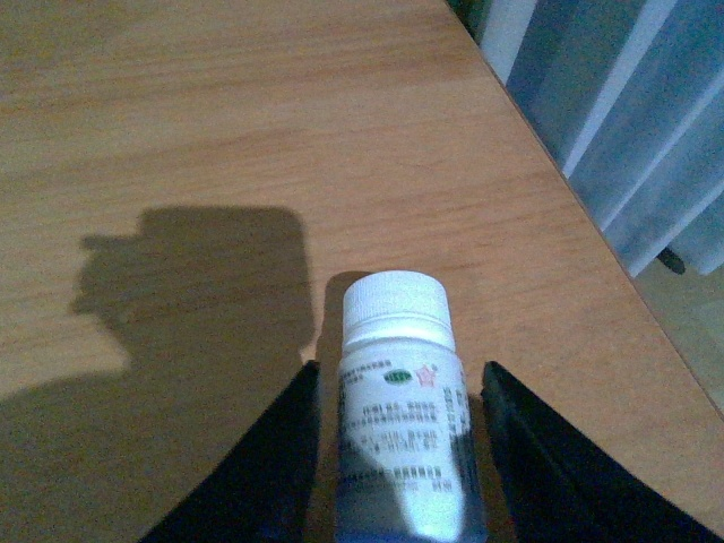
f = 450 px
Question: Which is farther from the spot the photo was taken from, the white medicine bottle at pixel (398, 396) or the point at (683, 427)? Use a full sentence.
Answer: Depth comparison of the white medicine bottle at pixel (398, 396) and the point at (683, 427): the farther is the point at (683, 427).

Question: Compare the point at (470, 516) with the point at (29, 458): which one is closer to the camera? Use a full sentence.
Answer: For the point at (470, 516) versus the point at (29, 458), closer to the camera is the point at (470, 516).

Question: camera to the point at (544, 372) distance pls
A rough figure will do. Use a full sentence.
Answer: The camera depth at the point at (544, 372) is 129 millimeters.

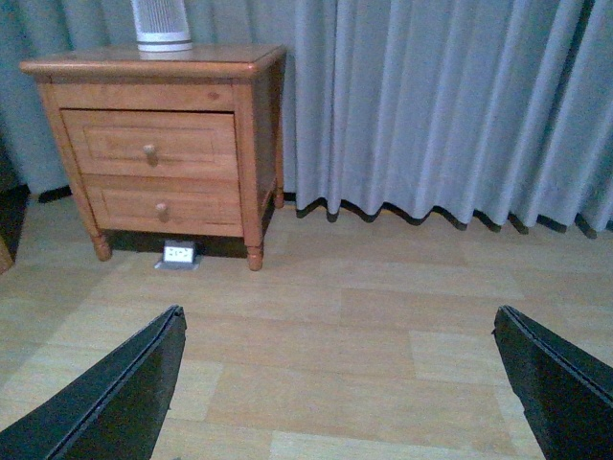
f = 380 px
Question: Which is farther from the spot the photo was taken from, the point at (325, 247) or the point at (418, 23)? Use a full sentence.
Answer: Depth comparison of the point at (325, 247) and the point at (418, 23): the farther is the point at (325, 247).

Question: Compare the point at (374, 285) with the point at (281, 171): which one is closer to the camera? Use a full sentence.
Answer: For the point at (374, 285) versus the point at (281, 171), closer to the camera is the point at (374, 285).

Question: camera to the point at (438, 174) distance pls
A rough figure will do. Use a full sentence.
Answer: The camera depth at the point at (438, 174) is 1099 millimeters.

